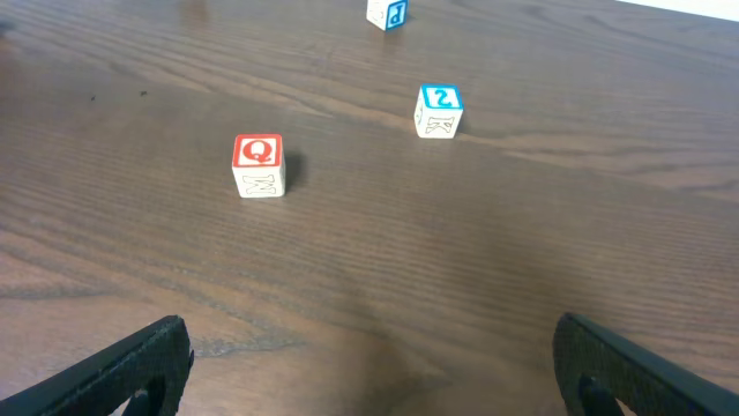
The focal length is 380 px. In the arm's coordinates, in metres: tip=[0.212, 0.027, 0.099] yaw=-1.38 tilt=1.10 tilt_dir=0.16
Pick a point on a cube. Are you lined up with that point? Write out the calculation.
Cube: at (258, 165)
Where the gripper would land if lowered straight down: below the image
Offset right in the image ≈ -0.064 m
Offset up in the image ≈ 0.134 m
Image right, in the arm's axes = (cos(yaw), sin(yaw)) = (cos(-1.38), sin(-1.38)) = (0.190, -0.982)
Image up, in the arm's axes = (-sin(yaw), cos(yaw)) = (0.982, 0.190)
Move = offset right × image right + offset up × image up = -0.064 × (0.190, -0.982) + 0.134 × (0.982, 0.190) = (0.119, 0.088) m
New position = tip + move = (0.212, 0.027) + (0.119, 0.088) = (0.331, 0.115) m
Distance to move = √(0.119² + 0.088²) = 0.148 m
Lined up (within 0.02 m)? 0.148 ≥ 0.02, so no
